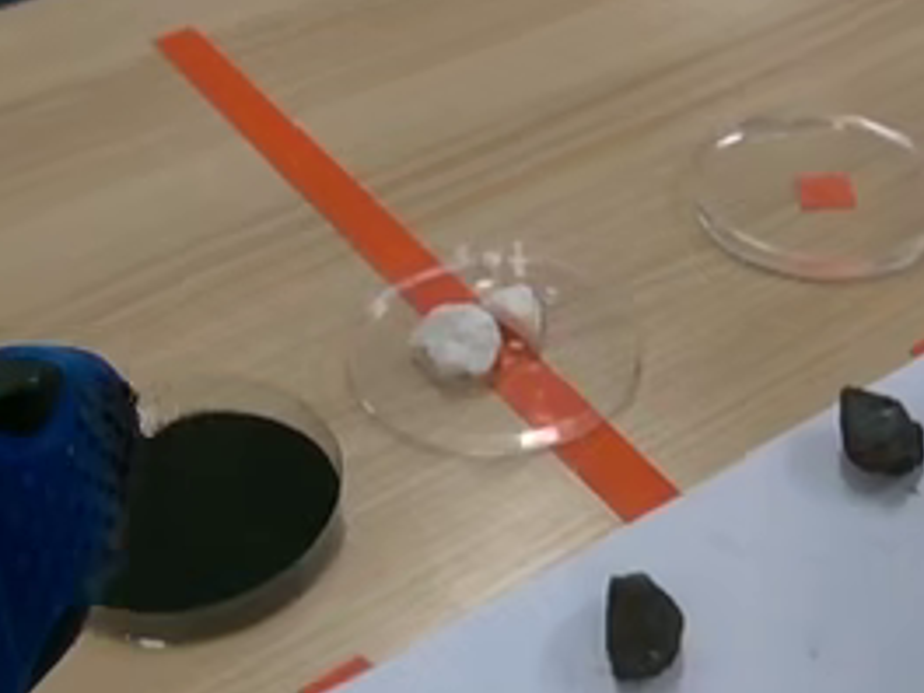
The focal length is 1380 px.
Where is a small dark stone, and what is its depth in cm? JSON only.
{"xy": [642, 610], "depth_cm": 34.2}
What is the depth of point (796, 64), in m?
0.556
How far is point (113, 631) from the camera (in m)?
0.358
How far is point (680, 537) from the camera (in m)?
0.382
